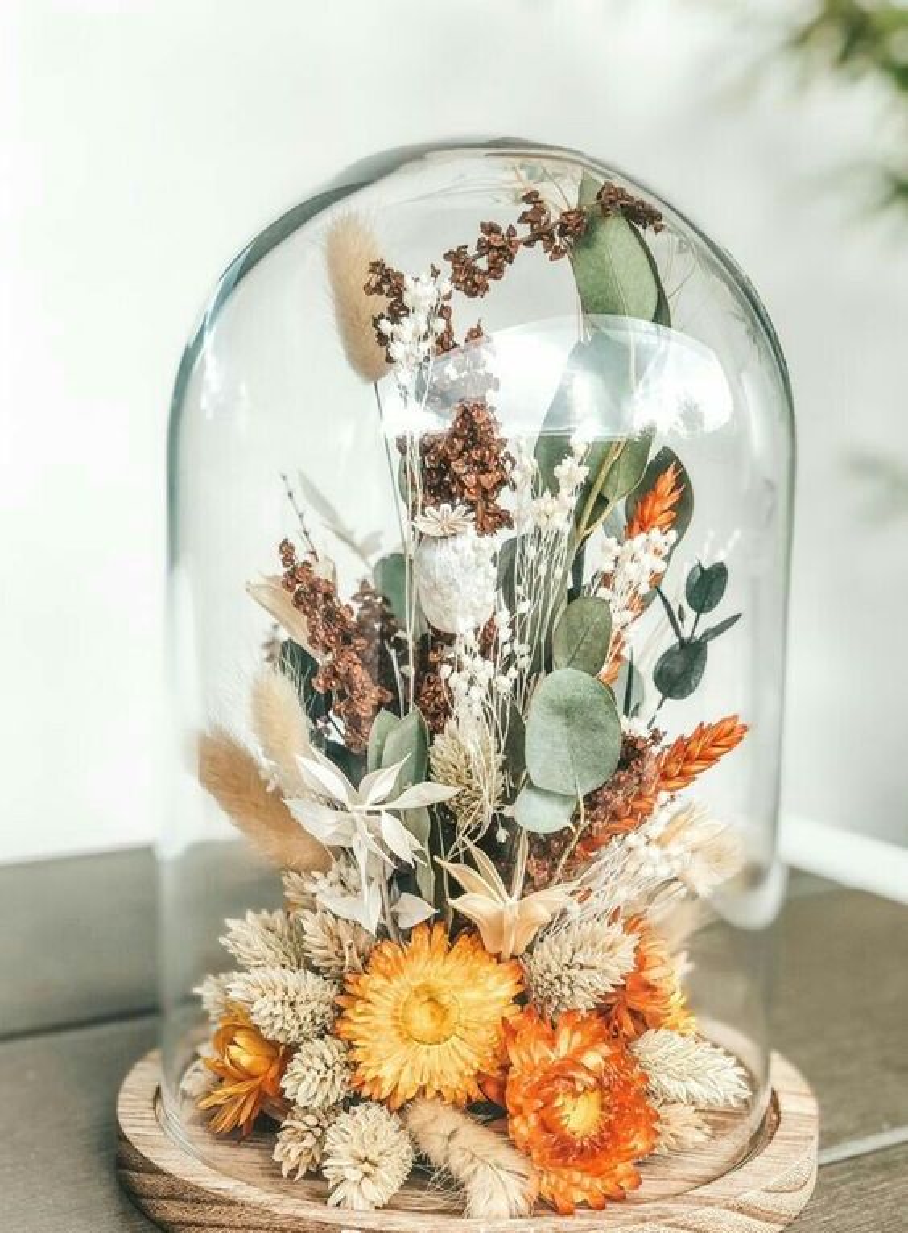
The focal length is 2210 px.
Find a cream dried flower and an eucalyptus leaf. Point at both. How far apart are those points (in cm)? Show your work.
Cream dried flower: pixel (503, 905), depth ≈ 50.0 cm
Eucalyptus leaf: pixel (612, 264), depth ≈ 51.5 cm
Gap in the image plane ≈ 15.0 cm
Depth gap = 51.5 - 50.0 = 1.5 cm
Straight-line distance = √(gap in the image plane² + depth gap²) = √(15.0² + 1.5²) = 15.1 cm
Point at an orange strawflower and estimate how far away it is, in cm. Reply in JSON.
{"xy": [577, 1108], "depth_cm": 49.0}
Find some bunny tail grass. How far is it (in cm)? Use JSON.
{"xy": [353, 296], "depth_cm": 52.3}
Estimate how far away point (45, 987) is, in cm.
67.2
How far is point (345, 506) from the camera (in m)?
0.550
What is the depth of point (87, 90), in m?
0.665
